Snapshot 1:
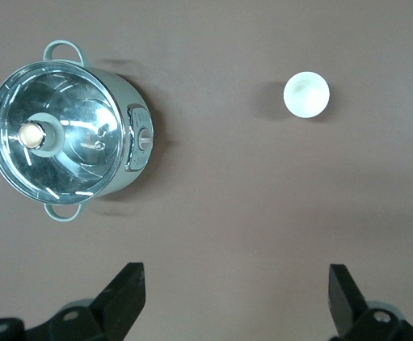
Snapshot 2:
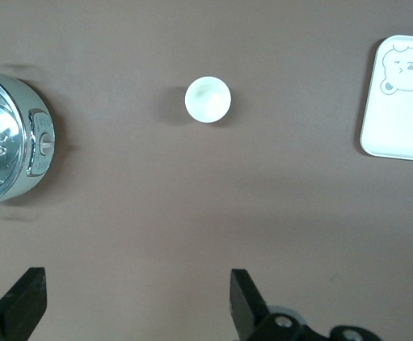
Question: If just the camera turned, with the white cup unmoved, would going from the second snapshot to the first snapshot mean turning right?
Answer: no

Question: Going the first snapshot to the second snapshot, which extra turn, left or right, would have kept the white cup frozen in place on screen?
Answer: left

